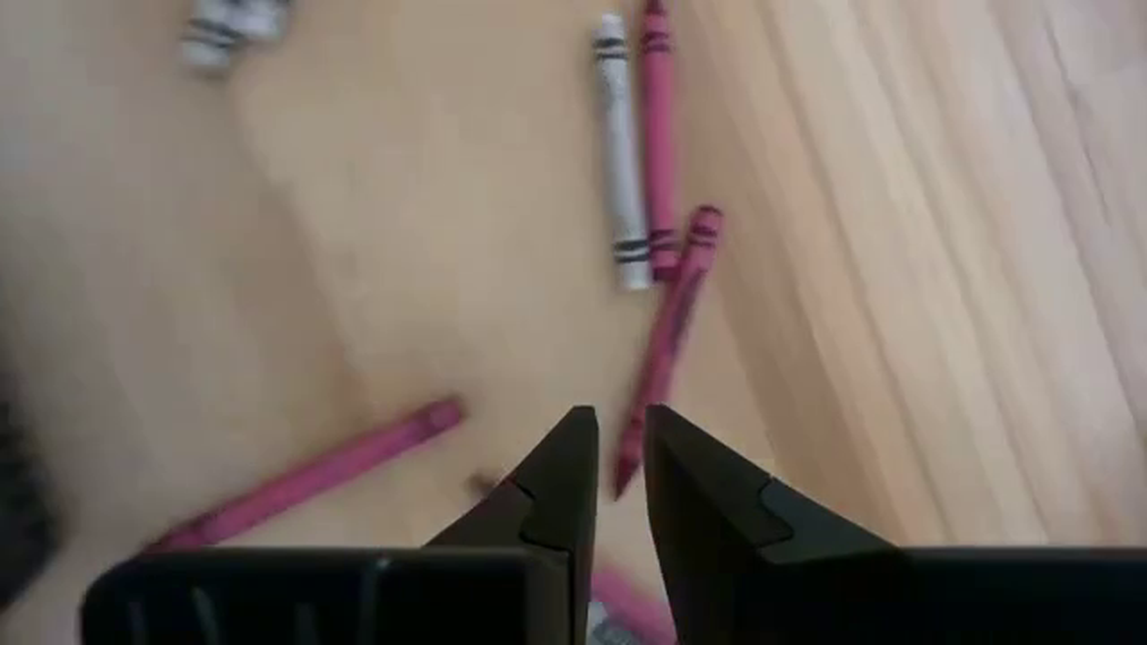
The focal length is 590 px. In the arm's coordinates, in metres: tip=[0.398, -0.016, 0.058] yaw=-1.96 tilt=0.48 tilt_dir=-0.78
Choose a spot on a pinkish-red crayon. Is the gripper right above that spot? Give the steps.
Pinkish-red crayon: pixel (671, 325)
Spot straight below the gripper: (565, 405)
Gap right in the image ≈ 0.030 m
Gap up in the image ≈ 0.024 m
Image right, in the arm's axes = (cos(yaw), sin(yaw)) = (cos(-1.96), sin(-1.96)) = (-0.379, -0.925)
Image up, in the arm's axes = (-sin(yaw), cos(yaw)) = (0.925, -0.379)
Move = gap right × image right + gap up × image up = 0.030 × (-0.379, -0.925) + 0.024 × (0.925, -0.379) = (0.011, -0.037) m
Goal = tip + move = (0.398, -0.016) + (0.011, -0.037) = (0.409, -0.053) m
Length of the move = √(0.011² + (-0.037)²) = 0.039 m
Lined up (within 0.02 m)? 0.039 ≥ 0.02, so no
